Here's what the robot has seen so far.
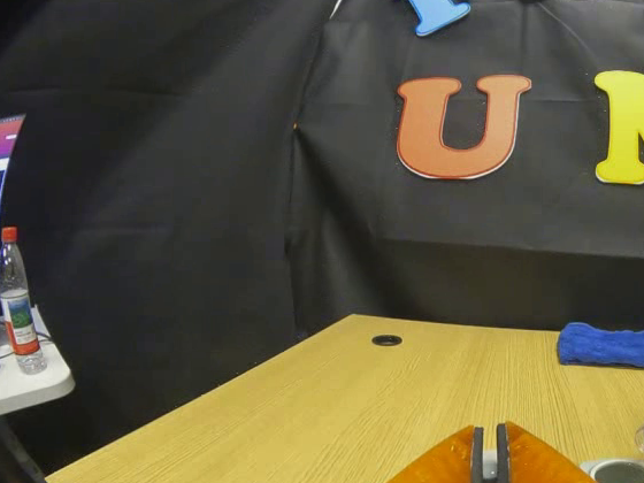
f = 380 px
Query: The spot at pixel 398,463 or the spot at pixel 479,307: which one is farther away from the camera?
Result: spot at pixel 479,307
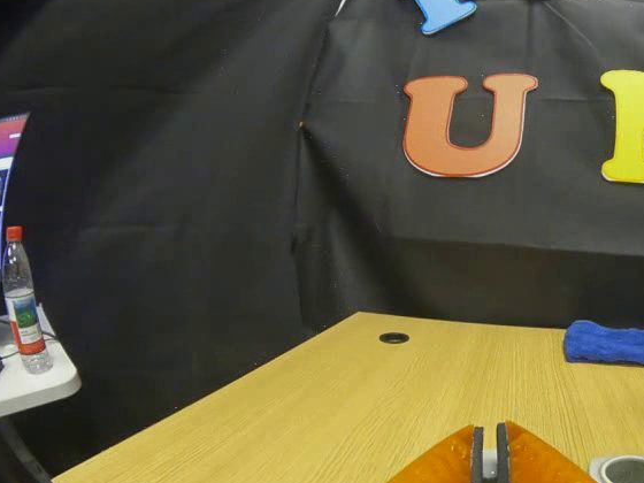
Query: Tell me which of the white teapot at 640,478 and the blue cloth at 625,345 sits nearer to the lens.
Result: white teapot
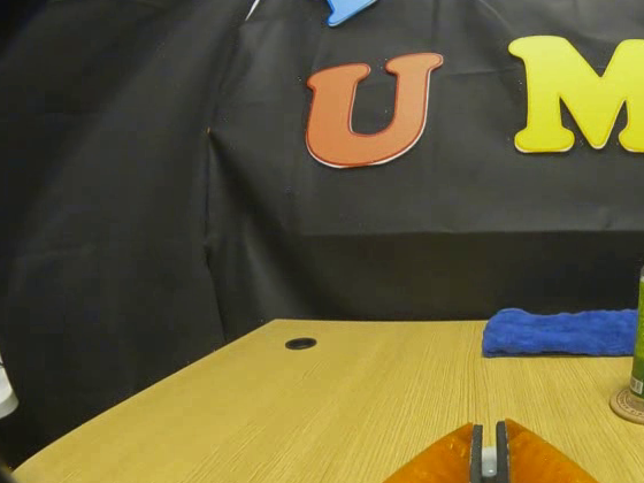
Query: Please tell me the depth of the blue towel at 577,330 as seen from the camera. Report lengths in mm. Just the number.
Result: 386
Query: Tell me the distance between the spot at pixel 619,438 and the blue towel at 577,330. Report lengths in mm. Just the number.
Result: 247
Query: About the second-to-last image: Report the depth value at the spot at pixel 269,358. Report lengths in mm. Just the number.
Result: 853
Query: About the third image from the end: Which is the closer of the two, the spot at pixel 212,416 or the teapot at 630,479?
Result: teapot at 630,479
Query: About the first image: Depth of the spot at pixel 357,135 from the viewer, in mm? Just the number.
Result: 851
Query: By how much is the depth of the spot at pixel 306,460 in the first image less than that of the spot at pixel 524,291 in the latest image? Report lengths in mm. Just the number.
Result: 269
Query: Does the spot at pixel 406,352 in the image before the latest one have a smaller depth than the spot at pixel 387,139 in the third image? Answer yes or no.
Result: yes
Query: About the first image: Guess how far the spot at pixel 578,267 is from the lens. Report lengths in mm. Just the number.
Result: 537
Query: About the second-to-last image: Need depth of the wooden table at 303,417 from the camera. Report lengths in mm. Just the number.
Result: 351
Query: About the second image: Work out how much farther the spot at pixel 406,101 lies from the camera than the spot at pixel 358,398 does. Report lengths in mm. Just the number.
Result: 428
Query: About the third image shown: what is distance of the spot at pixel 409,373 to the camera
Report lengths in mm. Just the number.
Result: 412
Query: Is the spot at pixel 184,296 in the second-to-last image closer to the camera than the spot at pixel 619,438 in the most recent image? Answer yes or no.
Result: no
